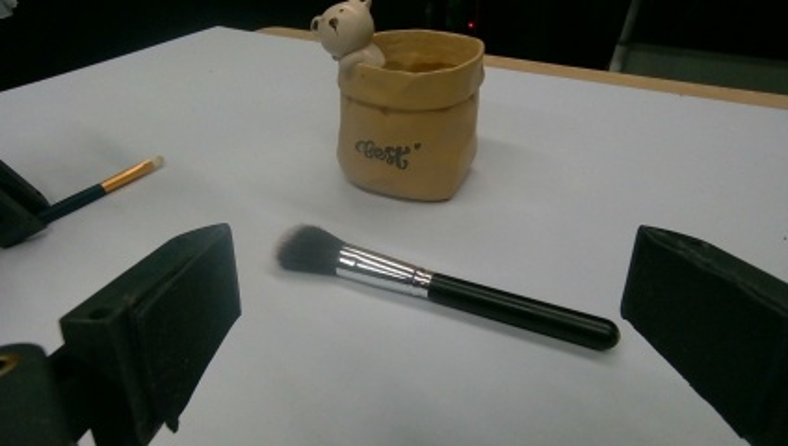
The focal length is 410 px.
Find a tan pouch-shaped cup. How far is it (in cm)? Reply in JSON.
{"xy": [409, 131], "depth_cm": 20.4}
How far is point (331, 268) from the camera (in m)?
0.188
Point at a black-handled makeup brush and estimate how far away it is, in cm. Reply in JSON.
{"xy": [446, 288], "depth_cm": 16.9}
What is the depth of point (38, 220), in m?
0.229
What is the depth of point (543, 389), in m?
0.145
